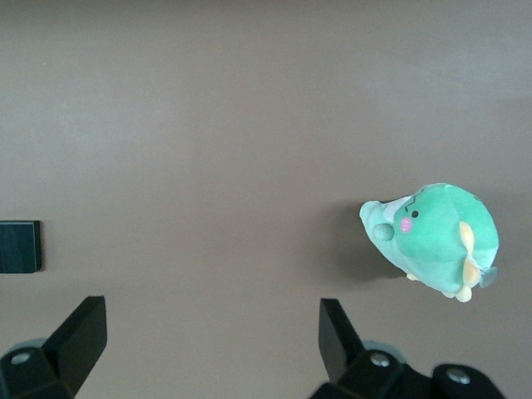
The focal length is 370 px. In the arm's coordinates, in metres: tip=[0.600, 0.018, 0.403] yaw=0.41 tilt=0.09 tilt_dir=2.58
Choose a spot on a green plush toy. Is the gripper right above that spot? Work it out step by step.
Green plush toy: at (437, 232)
Where the gripper would land: (244, 203)
Error right in the picture ≈ 0.213 m
Error up in the picture ≈ -0.013 m
Picture right, in the arm's axes = (cos(yaw), sin(yaw)) = (cos(0.41), sin(0.41)) = (0.917, 0.399)
Picture up, in the arm's axes = (-sin(yaw), cos(yaw)) = (-0.399, 0.917)
Move = error right × picture right + error up × picture up = 0.213 × (0.917, 0.399) + (-0.013) × (-0.399, 0.917) = (0.201, 0.073) m
Goal = tip + move = (0.600, 0.018) + (0.201, 0.073) = (0.801, 0.091) m
Distance to move = √(0.201² + 0.073²) = 0.214 m
Lined up (within 0.02 m)? 0.214 ≥ 0.02, so no
